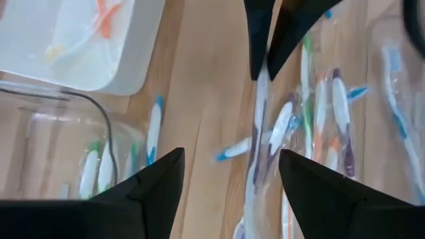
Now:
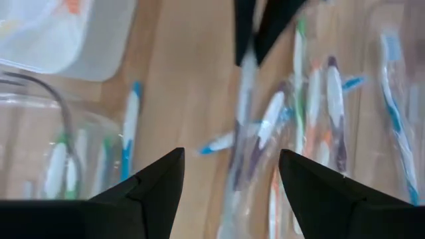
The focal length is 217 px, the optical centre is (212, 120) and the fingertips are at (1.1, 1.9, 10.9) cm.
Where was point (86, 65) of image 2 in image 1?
[119, 82]
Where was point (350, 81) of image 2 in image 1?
[354, 91]
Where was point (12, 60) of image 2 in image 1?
[60, 80]
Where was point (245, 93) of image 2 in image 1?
[261, 103]
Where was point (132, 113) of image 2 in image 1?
[155, 123]
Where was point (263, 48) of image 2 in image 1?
[275, 64]
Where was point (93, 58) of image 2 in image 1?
[126, 76]
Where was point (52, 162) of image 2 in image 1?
[86, 167]
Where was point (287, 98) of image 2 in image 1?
[296, 108]
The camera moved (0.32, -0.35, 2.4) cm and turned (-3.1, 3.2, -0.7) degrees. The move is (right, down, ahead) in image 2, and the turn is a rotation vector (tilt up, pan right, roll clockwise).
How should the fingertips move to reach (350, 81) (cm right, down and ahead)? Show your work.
Match in image 1: (354, 91)
Lens distortion: small
Corrected for the turn = (354, 91) rotated by (3.1, -3.2, 0.7) degrees = (339, 82)
Parallax in x = 339 - 350 = -11 px
Pixels from centre = 339 - 212 = 127 px
Depth = (focal length * move right - pixels from centre * move ahead) / parallax = (217 * 0.32 - 127 * 2.4) / (-11) = (69.44 - 304.8) / (-11) = -235.36 / (-11) = 21.4 cm
Right of the camera ≈ 13.8 cm
Down from the camera ≈ -3.9 cm
From the fingertips = (right, down, depth) - fingertips = (13.8, -3.9, 21.4) - (1.1, 1.9, 10.9) = (12.7, -5.8, 10.5) cm
Is that point where the fingertips would close? no
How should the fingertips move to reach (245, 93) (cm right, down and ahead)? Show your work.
Match in image 1: (261, 103)
Lens distortion: small
Corrected for the turn = (261, 103) rotated by (3.1, -3.2, 0.7) degrees = (249, 92)
Parallax in x = 249 - 245 = 4 px, too small to triangulate
Depth by eye ≈ 13.1 cm
Right of the camera = (x - centre x) * depth / focal length = (245 - 212) * 13.1 / 217 = 2.0 cm
Down from the camera = (y - centre y) * depth / focal length = (93 - 120) * 13.1 / 217 = -1.6 cm
From the fingertips = (right, down, depth) - fingertips = (2.0, -1.6, 13.1) - (1.1, 1.9, 10.9) = (0.9, -3.5, 2.2) cm
Is that point where the fingertips would close? no
